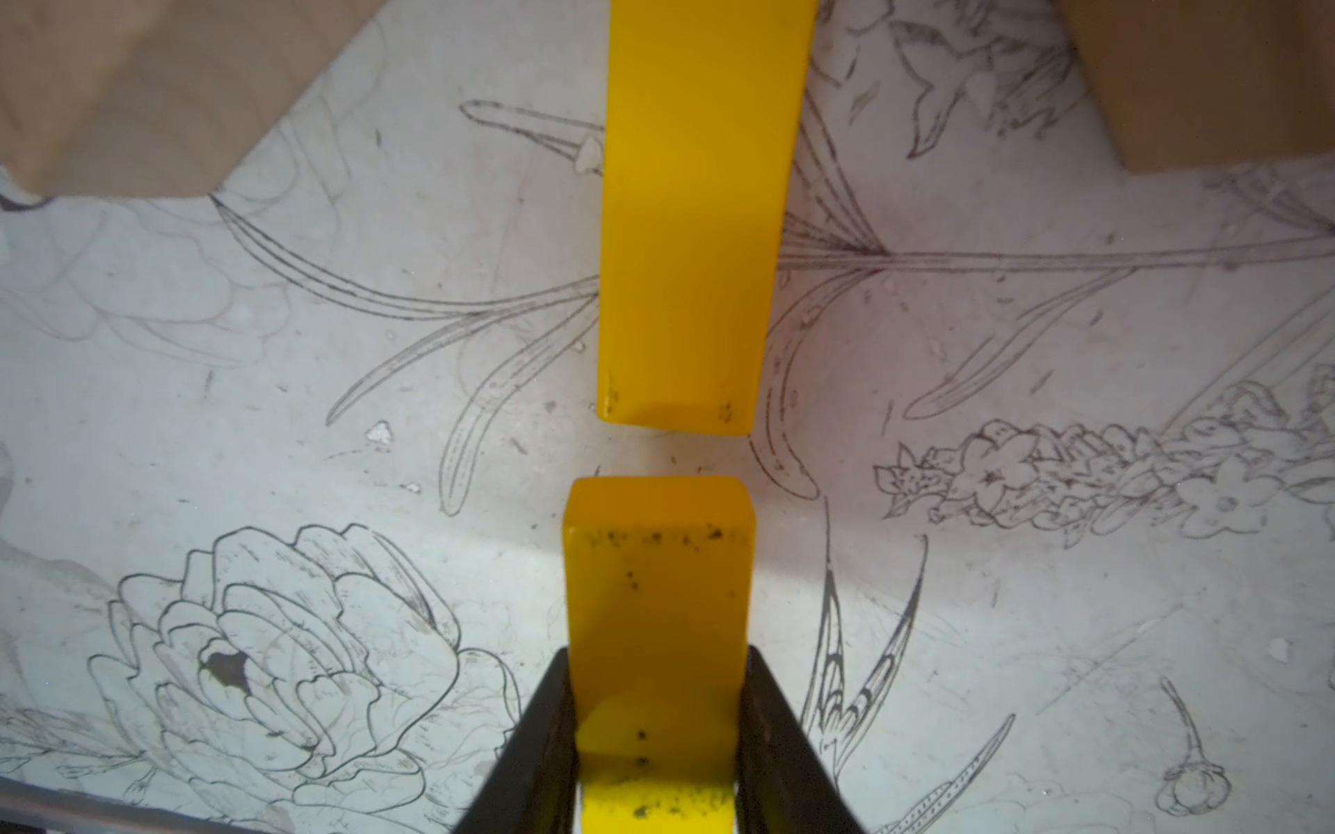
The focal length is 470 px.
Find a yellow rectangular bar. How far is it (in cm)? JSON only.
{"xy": [706, 62], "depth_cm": 7.0}
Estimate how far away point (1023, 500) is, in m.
0.107
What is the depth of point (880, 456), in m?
0.105
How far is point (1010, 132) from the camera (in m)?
0.083
